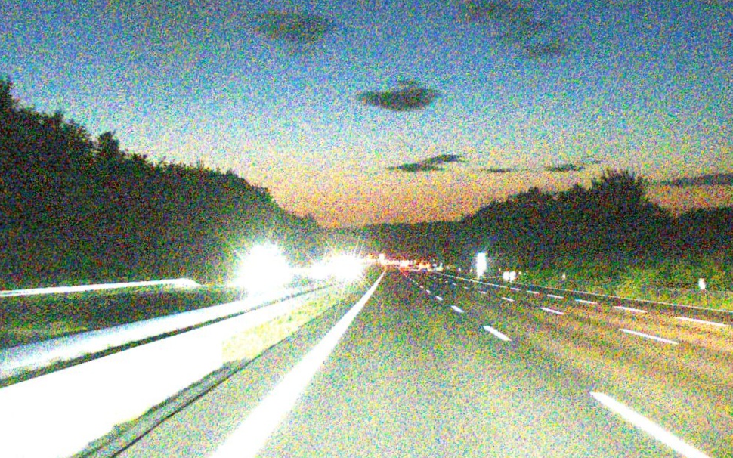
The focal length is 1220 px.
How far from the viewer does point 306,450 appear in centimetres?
1047

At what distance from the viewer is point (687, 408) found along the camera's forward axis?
45.6ft

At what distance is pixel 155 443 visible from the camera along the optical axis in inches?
424

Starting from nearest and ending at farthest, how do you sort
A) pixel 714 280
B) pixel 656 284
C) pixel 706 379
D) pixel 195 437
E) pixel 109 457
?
1. pixel 109 457
2. pixel 195 437
3. pixel 706 379
4. pixel 714 280
5. pixel 656 284

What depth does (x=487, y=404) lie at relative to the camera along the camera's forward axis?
1432cm

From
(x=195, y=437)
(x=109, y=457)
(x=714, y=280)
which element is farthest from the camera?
(x=714, y=280)

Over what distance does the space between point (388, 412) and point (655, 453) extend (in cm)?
359

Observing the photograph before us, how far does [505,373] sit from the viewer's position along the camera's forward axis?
59.5ft

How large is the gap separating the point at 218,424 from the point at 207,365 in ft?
22.6

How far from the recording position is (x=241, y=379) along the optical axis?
16.9 meters

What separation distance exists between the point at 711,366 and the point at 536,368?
10.4ft

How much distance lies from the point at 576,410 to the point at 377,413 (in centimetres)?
221

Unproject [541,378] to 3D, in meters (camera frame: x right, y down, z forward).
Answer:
(2.52, 2.04, 17.38)

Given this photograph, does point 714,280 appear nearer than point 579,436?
No

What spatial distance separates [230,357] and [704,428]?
421 inches

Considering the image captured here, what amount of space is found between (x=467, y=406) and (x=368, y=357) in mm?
7677

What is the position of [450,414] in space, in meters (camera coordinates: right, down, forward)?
(0.91, 1.91, 13.12)

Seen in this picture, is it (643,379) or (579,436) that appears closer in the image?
(579,436)

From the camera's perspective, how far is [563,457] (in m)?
9.97

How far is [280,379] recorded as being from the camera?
17.0m

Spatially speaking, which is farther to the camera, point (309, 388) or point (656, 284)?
point (656, 284)

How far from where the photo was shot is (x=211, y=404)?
1377 centimetres

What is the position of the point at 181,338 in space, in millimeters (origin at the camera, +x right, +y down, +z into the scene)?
(-2327, 1317, 15514)
